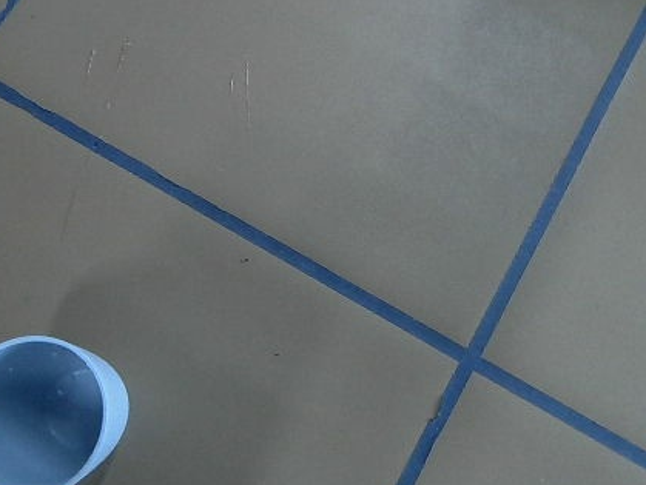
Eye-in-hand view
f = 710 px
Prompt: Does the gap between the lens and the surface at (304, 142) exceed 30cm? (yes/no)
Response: yes

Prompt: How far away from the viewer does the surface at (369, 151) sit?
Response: 49cm

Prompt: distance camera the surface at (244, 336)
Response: 46cm

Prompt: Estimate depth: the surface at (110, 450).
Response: 42cm

